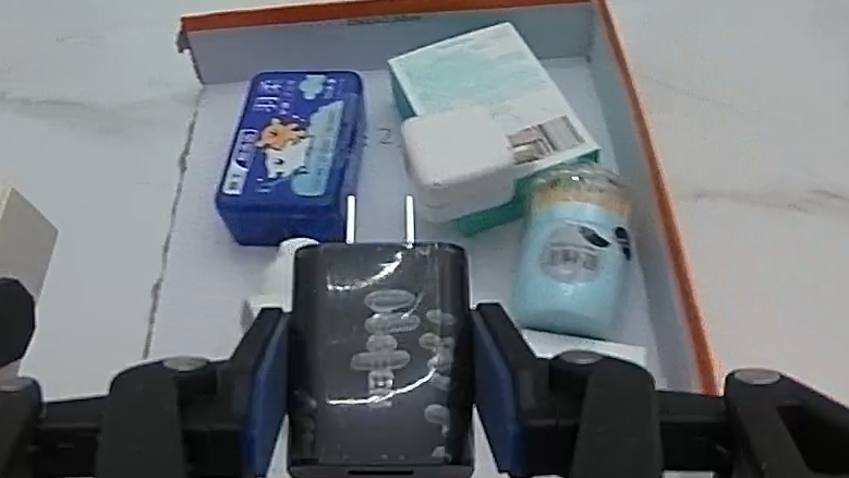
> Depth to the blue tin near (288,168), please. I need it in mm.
369mm.
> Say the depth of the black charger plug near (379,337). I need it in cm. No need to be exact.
13cm.
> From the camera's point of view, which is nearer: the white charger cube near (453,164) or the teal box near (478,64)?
The white charger cube.
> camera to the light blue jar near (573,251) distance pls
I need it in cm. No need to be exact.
31cm.
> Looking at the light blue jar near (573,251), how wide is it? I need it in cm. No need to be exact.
5cm.
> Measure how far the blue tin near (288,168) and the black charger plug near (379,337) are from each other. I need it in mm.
241mm.
